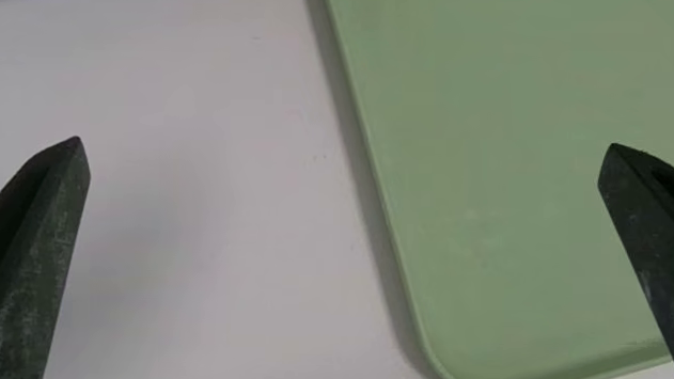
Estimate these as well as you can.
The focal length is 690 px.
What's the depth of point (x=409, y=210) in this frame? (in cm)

29.9

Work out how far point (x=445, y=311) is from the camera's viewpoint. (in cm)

29.1

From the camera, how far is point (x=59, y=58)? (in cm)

29.8

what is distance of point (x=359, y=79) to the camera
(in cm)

31.0

